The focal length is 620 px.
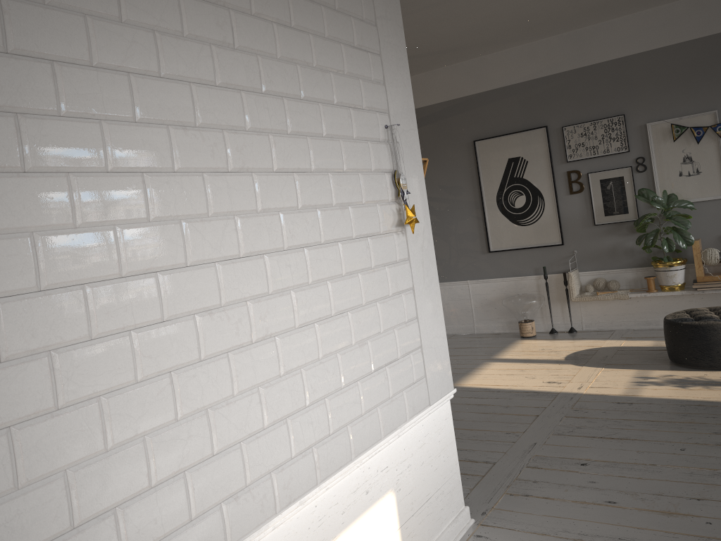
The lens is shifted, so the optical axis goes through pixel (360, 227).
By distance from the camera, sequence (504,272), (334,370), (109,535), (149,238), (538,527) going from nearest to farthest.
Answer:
(109,535)
(149,238)
(334,370)
(538,527)
(504,272)

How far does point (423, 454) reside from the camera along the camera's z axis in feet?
8.15

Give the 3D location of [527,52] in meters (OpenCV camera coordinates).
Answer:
(1.73, -1.82, 6.46)

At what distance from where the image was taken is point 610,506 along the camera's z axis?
272 cm

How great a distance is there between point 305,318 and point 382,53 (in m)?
1.19

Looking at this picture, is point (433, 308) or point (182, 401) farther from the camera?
point (433, 308)

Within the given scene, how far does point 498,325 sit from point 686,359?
2460 mm

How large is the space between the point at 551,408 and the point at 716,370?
1317 millimetres

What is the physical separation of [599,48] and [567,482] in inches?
176

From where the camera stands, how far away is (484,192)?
22.3 feet

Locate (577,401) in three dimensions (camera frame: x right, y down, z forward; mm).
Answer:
(1445, 1160, 4157)

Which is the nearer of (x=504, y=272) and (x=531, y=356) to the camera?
(x=531, y=356)

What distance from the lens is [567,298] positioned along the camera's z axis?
6.31 meters

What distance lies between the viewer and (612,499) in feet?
9.08

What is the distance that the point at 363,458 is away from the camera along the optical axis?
210cm

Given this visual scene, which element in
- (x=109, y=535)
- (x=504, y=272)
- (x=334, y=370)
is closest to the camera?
(x=109, y=535)

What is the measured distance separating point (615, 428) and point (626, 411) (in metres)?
0.30

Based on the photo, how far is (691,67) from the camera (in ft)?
18.6

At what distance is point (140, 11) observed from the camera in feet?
5.02

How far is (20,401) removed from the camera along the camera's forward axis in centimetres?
118

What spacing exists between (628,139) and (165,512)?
18.7 ft

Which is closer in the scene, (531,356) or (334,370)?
(334,370)

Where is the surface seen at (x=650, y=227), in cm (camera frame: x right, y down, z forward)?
(277, 0, 595)
